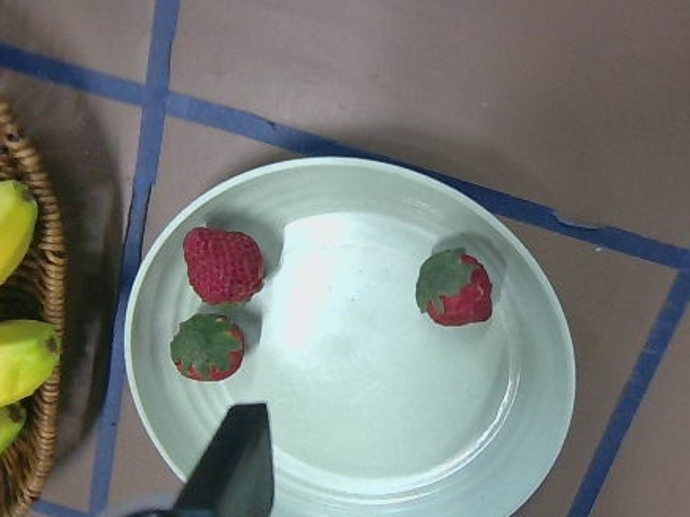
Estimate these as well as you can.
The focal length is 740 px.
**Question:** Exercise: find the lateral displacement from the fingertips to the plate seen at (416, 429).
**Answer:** 0.025 metres left

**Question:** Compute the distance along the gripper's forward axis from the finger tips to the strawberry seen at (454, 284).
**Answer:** 0.136 metres

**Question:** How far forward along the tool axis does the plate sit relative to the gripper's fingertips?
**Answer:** 0.166 metres

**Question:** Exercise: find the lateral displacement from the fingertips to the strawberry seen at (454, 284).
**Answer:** 0.008 metres left

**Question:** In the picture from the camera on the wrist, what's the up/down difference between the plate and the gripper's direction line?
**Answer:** 0.085 metres down

